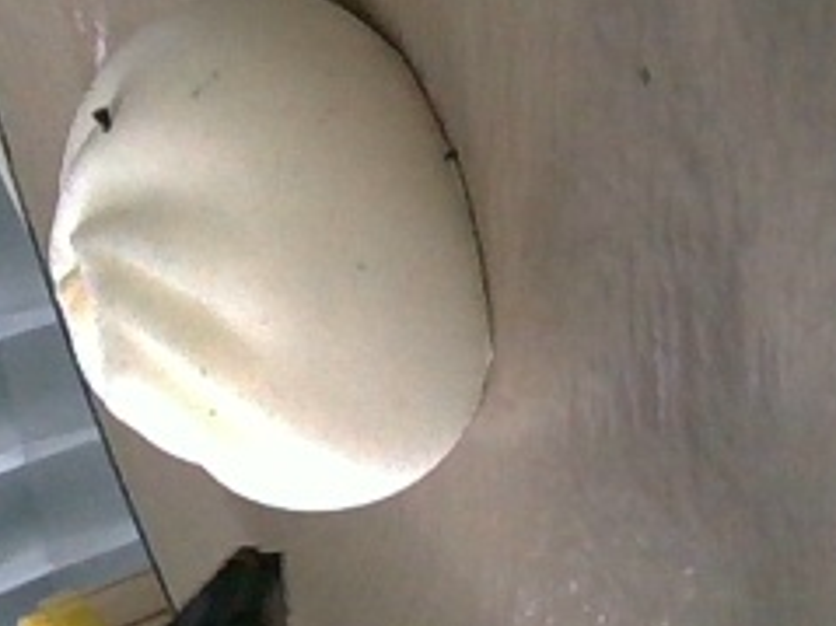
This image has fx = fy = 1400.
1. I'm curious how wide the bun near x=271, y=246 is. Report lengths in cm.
The bun near x=271, y=246: about 4.4 cm.
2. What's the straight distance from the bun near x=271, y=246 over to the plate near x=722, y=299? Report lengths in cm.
That's roughly 4.5 cm.
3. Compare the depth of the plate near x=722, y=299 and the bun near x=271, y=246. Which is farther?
The bun is the farther one.
